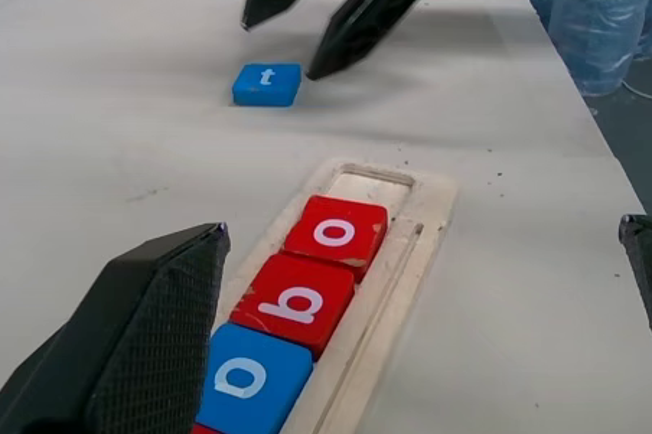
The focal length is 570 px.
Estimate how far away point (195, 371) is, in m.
0.085
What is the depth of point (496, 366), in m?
0.157
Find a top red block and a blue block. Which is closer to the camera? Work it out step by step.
Top red block: at (341, 231), depth ≈ 18.9 cm
Blue block: at (257, 375), depth ≈ 14.5 cm
Comparison: 14.5 < 18.9
Closer to the camera: blue block
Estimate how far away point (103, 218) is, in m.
0.207
